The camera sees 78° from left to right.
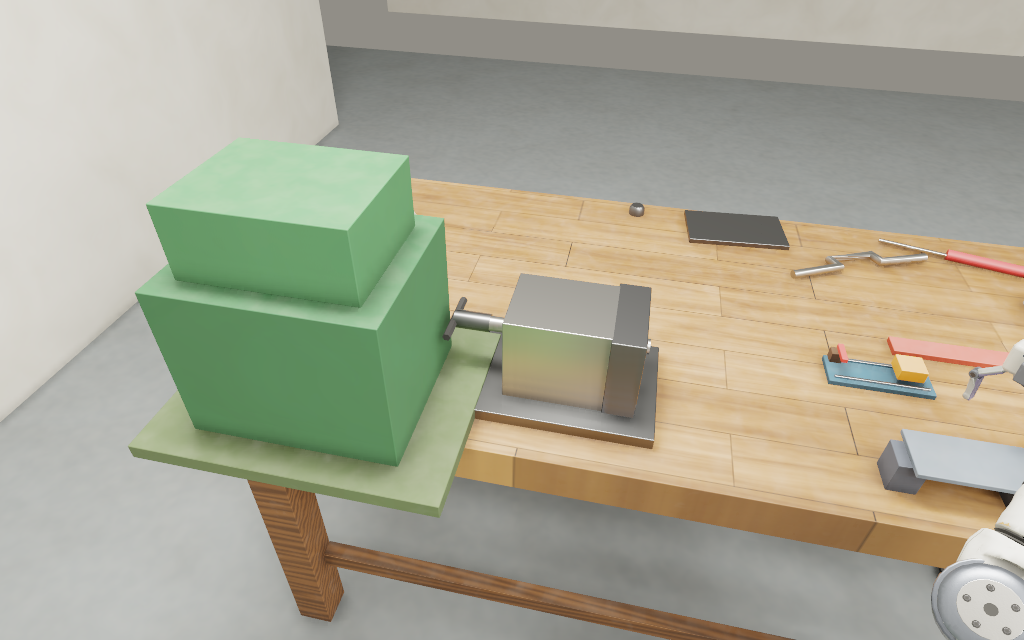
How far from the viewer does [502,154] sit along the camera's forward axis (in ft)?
13.56

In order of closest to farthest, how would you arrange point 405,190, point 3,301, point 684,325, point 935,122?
point 405,190
point 684,325
point 3,301
point 935,122

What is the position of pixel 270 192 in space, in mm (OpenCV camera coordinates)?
(-346, -183, 902)

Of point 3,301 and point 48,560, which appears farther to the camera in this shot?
point 3,301

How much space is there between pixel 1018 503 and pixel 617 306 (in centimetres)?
61.7

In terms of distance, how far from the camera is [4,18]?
2.08 m

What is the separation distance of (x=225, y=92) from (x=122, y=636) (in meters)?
2.57

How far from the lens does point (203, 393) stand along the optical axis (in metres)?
1.04

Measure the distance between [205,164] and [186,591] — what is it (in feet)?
4.53

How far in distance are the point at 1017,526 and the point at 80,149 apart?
9.717 feet

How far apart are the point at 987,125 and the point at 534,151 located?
342.2cm

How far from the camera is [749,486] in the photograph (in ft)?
3.52

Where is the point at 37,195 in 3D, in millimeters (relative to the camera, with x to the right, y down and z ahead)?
(-1724, -452, 2287)

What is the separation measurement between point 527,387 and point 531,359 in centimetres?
7.2

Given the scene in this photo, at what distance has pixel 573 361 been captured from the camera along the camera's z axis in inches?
43.69

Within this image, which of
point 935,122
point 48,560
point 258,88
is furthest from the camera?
point 935,122

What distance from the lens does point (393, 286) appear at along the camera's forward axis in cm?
94.9

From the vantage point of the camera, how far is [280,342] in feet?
3.04

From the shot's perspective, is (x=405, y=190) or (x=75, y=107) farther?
(x=75, y=107)

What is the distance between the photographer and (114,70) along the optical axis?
2.54 meters

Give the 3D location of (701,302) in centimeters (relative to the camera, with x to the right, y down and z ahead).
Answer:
(44.6, -4.1, 148.0)

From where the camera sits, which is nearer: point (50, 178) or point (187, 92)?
point (50, 178)

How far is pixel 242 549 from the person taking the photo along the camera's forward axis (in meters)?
1.90
